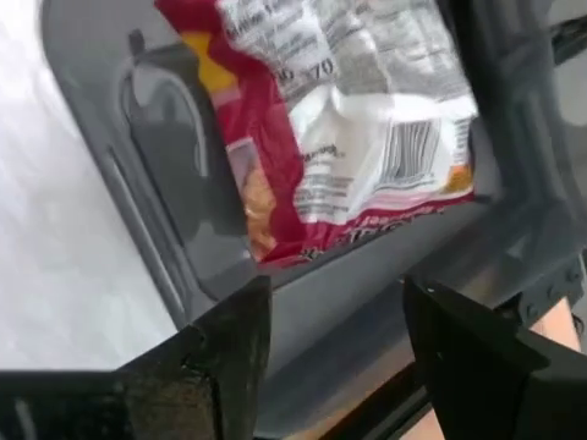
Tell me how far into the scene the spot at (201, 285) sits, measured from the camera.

Roughly 18.6 centimetres

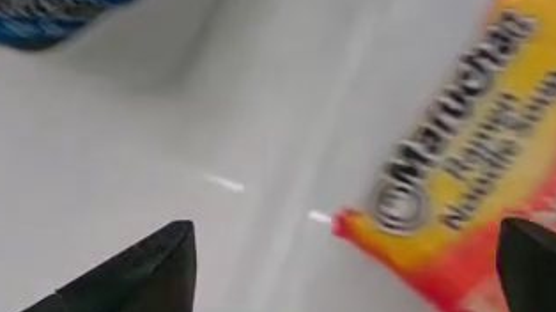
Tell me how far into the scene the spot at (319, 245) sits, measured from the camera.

Roughly 24.8 centimetres

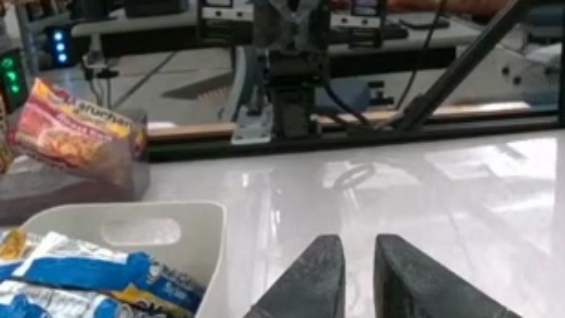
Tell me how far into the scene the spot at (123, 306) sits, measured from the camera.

Roughly 29.6 centimetres

